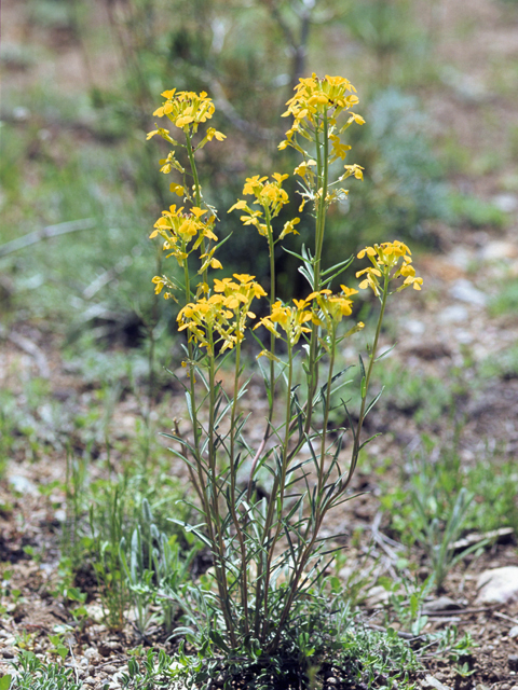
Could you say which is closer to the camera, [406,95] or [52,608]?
[52,608]

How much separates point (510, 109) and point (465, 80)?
898 millimetres

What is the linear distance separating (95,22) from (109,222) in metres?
6.28

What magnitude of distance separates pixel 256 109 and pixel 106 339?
2.10m

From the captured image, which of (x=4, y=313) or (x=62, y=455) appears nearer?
(x=62, y=455)

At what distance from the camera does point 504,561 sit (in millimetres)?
2250

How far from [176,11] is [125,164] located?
1558 millimetres

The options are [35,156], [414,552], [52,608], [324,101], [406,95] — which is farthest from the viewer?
[406,95]

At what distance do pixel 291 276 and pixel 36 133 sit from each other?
3.35m

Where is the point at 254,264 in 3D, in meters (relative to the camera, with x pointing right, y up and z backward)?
(-0.03, 0.50, -3.76)

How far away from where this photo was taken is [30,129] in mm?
5586

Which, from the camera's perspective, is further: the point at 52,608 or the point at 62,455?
the point at 62,455

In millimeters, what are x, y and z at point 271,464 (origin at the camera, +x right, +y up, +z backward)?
(52, -501, -2535)

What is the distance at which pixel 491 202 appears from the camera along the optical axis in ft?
17.6

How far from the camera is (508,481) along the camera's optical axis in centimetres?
245

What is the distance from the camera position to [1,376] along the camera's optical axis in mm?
3186

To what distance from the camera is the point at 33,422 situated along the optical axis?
286cm

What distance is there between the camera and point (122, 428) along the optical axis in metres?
2.94

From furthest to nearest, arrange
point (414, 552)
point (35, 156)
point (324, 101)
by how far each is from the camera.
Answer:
point (35, 156) → point (414, 552) → point (324, 101)

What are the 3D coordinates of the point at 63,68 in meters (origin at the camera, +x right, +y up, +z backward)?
(-2.46, 3.47, -7.58)

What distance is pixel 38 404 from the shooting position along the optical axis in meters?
2.96

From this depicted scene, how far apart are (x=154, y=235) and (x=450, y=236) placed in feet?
13.3

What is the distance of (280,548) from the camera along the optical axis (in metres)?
2.28
